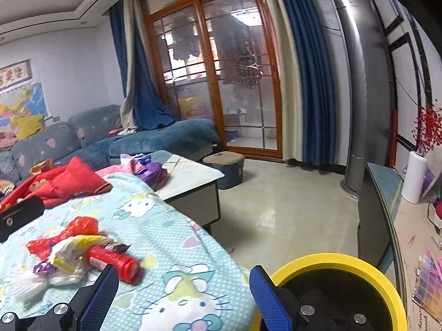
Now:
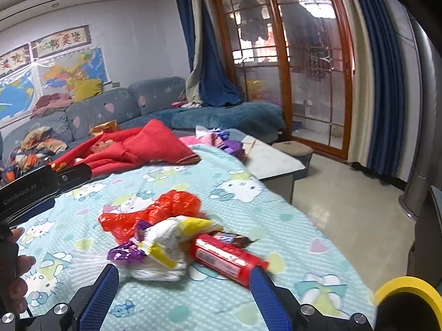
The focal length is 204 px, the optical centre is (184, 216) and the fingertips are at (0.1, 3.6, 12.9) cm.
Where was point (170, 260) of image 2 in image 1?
[70, 268]
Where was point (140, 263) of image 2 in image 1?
[52, 272]
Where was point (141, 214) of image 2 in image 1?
[56, 238]
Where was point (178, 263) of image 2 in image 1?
[75, 269]
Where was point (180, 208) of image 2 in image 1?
[80, 229]
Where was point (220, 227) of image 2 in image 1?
[110, 239]
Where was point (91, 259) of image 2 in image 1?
[22, 274]
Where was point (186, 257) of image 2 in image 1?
[84, 265]
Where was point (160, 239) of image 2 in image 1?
[59, 252]
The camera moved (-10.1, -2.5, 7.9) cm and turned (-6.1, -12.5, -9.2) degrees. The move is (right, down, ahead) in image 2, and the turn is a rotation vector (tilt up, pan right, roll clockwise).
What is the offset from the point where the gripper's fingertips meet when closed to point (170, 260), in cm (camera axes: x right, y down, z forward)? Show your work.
Match in image 1: (70, 268)
Lens distortion: too large to triangulate
Estimated depth ≈ 21.7 cm
Right of the camera ≈ -1.5 cm
Down from the camera ≈ 4.9 cm
From the fingertips = (right, down, depth) - fingertips = (-1.5, 4.9, 21.7) - (0.1, 3.6, 12.9) = (-1.6, 1.3, 8.8) cm
Between the fingers? no
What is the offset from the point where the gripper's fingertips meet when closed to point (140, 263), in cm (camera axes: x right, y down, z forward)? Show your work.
Match in image 1: (52, 272)
Lens distortion: too large to triangulate
Estimated depth ≈ 22.4 cm
Right of the camera ≈ -5.0 cm
Down from the camera ≈ 5.4 cm
From the fingertips = (right, down, depth) - fingertips = (-5.0, 5.4, 22.4) - (0.1, 3.6, 12.9) = (-5.1, 1.8, 9.5) cm
Between the fingers? no
